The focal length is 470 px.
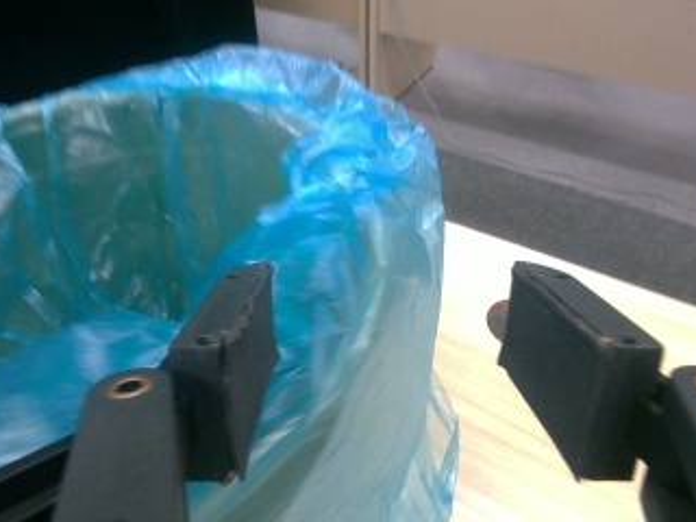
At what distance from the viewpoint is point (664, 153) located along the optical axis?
1.638m

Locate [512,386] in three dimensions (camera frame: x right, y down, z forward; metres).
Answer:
(0.117, 0.089, 0.335)

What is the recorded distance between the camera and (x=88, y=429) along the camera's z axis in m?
0.056

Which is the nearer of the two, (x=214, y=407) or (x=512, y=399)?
(x=214, y=407)

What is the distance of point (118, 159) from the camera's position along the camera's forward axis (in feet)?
0.772

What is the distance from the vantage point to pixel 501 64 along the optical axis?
7.021 feet

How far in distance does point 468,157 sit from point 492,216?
309 millimetres

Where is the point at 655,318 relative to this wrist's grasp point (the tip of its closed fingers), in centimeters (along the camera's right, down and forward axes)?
(23.5, 3.9, 26.0)

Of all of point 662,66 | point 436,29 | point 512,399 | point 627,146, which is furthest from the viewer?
point 627,146

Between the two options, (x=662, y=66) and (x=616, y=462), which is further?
(x=662, y=66)

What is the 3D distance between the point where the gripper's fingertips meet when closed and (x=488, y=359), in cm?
26.5

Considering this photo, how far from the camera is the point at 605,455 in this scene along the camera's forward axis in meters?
0.076

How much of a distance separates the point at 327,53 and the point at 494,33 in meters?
0.953

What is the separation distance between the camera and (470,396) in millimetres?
330

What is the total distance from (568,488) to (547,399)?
0.813ft

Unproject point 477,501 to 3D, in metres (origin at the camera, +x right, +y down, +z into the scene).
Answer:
(0.078, 0.144, 0.282)

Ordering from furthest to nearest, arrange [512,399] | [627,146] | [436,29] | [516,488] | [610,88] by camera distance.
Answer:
[610,88]
[627,146]
[436,29]
[512,399]
[516,488]

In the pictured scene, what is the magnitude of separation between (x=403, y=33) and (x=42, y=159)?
154.0 cm

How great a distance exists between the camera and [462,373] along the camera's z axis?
343mm

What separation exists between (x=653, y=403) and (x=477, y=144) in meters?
1.736

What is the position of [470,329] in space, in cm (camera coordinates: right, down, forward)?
(9.6, 5.3, 37.0)

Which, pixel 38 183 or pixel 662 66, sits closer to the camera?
pixel 38 183

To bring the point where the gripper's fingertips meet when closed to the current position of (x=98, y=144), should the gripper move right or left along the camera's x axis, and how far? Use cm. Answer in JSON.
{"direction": "left", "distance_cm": 13.1}

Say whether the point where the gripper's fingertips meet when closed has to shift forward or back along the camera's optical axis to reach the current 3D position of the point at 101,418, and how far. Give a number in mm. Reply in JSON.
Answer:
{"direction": "back", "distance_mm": 55}

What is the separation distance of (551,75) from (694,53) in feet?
2.945

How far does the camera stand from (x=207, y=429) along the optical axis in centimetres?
6.8

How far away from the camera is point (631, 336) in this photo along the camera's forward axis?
71 millimetres
